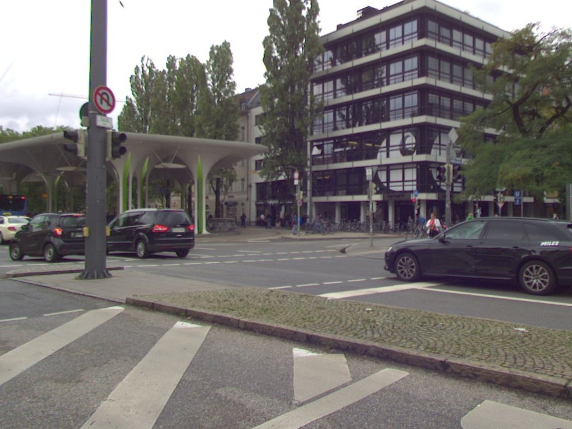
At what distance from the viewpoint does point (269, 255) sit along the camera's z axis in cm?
2145

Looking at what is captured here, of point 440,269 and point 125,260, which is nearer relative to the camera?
point 440,269

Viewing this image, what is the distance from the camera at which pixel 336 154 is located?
5944 centimetres

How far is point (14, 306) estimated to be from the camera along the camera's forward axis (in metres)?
8.59

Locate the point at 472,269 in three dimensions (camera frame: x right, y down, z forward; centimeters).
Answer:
(372, 107, 1010)

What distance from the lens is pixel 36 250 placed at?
1692cm

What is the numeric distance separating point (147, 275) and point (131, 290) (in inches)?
94.9

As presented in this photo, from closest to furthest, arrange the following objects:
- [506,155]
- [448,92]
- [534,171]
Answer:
[534,171]
[506,155]
[448,92]

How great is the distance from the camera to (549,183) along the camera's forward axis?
17.9m

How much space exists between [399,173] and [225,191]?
94.7 feet

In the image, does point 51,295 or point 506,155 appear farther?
point 506,155

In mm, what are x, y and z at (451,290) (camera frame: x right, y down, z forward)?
(3188, 1433, 9823)

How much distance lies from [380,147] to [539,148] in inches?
1352

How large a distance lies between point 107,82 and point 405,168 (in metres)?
42.4

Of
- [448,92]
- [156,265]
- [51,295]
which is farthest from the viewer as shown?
[448,92]

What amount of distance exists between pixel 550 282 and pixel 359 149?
53035 millimetres

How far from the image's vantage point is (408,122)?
4910 centimetres

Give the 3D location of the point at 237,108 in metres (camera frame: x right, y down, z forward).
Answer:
(-6.46, -14.10, 71.59)

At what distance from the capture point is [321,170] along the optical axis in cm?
5959

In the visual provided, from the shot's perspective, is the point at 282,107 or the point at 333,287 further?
the point at 282,107

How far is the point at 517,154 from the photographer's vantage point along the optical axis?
19.3 metres

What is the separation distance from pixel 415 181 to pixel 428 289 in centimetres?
4132

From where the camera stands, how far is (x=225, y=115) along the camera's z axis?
234 feet
